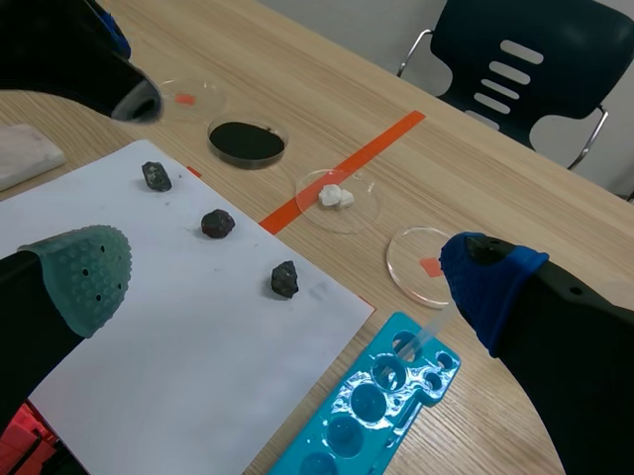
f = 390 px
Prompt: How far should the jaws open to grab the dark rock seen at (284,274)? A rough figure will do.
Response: ~2 centimetres

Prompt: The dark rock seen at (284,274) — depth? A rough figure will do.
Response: ~32 centimetres

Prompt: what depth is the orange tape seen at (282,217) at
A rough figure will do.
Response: ~38 centimetres

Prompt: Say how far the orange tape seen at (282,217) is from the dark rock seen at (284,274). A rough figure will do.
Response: ~8 centimetres

